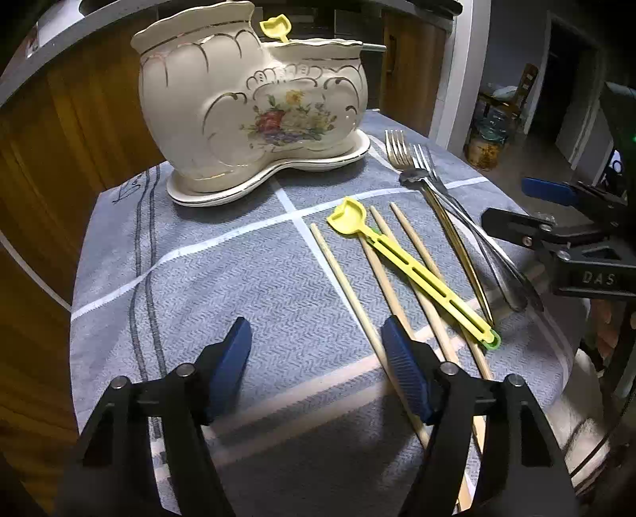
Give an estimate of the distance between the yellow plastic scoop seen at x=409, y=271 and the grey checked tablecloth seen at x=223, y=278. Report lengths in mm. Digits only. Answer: 113
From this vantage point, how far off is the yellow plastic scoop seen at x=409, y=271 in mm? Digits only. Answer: 135
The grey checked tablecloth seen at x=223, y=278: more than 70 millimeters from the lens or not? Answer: yes
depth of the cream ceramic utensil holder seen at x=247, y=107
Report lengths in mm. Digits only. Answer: 124
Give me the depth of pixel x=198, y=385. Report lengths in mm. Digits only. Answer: 67
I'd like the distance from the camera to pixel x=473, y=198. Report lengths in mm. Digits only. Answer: 193
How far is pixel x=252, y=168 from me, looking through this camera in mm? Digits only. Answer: 169
